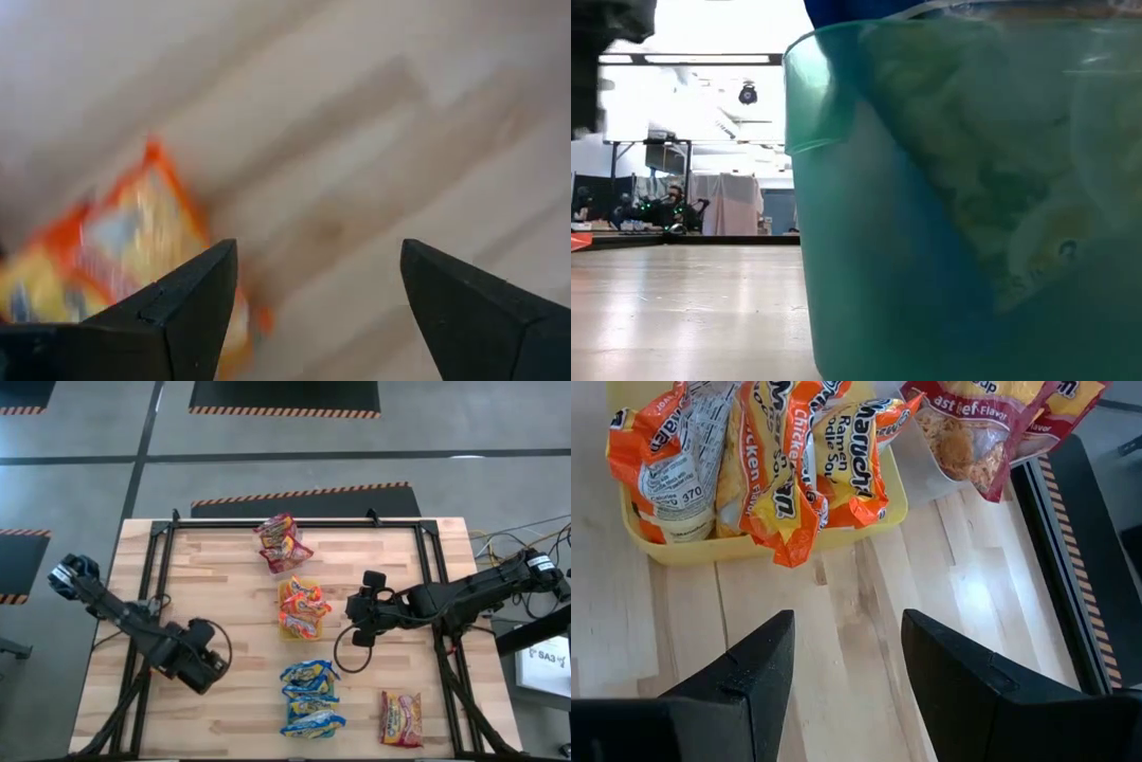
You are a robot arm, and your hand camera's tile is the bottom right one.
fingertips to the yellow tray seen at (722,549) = 0.13 m
